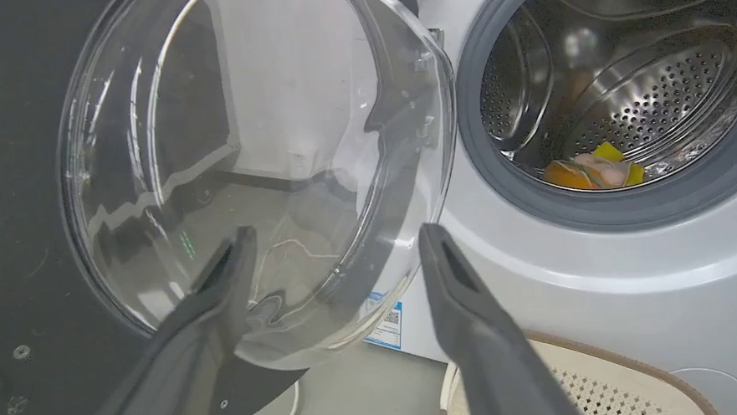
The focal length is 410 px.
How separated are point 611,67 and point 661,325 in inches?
18.78

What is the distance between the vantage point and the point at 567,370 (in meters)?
0.59

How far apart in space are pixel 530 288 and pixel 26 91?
0.58 metres

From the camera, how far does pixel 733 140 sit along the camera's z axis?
46.1 cm

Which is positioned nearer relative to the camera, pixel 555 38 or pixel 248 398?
pixel 248 398

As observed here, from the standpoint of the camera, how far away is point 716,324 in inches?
20.09

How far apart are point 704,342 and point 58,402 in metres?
0.68

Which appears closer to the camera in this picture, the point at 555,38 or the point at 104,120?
the point at 104,120

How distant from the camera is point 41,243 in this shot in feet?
0.62

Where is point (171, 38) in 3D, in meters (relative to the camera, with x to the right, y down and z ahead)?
(-0.104, -0.089, 0.207)

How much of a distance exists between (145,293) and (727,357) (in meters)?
0.67

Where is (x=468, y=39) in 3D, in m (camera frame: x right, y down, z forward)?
(0.114, -0.192, 0.476)

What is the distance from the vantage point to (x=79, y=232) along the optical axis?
0.664ft

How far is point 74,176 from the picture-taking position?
19.6cm

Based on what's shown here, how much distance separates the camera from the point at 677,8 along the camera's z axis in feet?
2.21

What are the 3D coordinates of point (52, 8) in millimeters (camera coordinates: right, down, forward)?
(-143, -91, 172)

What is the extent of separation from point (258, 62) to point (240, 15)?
0.089ft

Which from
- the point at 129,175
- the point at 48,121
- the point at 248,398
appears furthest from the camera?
the point at 248,398

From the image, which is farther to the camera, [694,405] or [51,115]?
[694,405]

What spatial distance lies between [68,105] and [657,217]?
0.58 meters

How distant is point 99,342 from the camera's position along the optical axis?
8.69 inches

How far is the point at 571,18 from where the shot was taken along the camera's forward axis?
75.2 centimetres

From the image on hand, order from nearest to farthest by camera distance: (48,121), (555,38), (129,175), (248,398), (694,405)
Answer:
(48,121)
(129,175)
(248,398)
(694,405)
(555,38)
